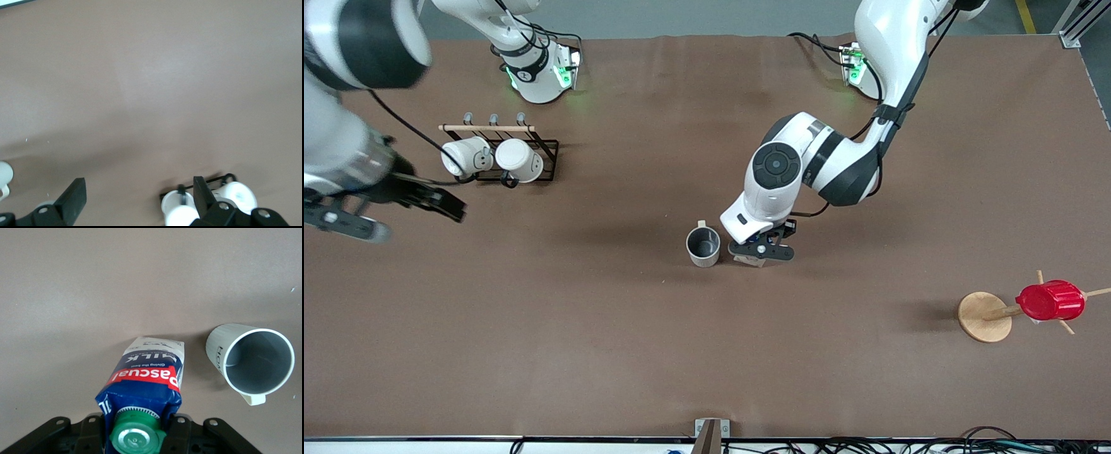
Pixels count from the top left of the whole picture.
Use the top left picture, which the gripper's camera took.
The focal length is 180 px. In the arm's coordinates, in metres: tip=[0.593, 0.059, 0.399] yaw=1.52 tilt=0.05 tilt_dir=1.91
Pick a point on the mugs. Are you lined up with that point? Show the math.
Mugs: pixel (179, 214)
Where the gripper would land: (141, 120)
Offset right in the image ≈ 0.087 m
Offset up in the image ≈ -0.216 m
Image right, in the arm's axes = (cos(yaw), sin(yaw)) = (cos(1.52), sin(1.52)) = (0.051, 0.999)
Image up, in the arm's axes = (-sin(yaw), cos(yaw)) = (-0.999, 0.051)
Move = offset right * image right + offset up * image up = 0.087 * (0.051, 0.999) + (-0.216) * (-0.999, 0.051) = (0.220, 0.076) m
Target = tip + move = (0.593, 0.059) + (0.220, 0.076) = (0.813, 0.135) m
Length of the move = sqrt(0.220^2 + 0.076^2) = 0.233 m
Lined up (within 0.02 m)? 0.233 >= 0.02, so no
